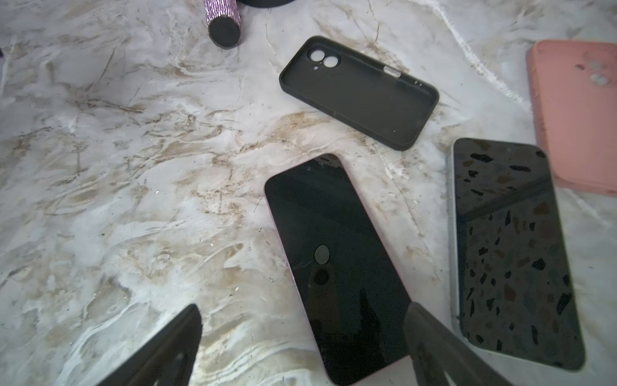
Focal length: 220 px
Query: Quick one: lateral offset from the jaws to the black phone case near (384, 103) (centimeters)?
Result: right: 8.2
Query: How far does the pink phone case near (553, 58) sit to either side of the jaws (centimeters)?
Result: right: 24.0
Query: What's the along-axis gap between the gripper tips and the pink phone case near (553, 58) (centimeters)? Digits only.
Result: 17.3
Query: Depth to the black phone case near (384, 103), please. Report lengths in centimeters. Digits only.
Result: 21.4
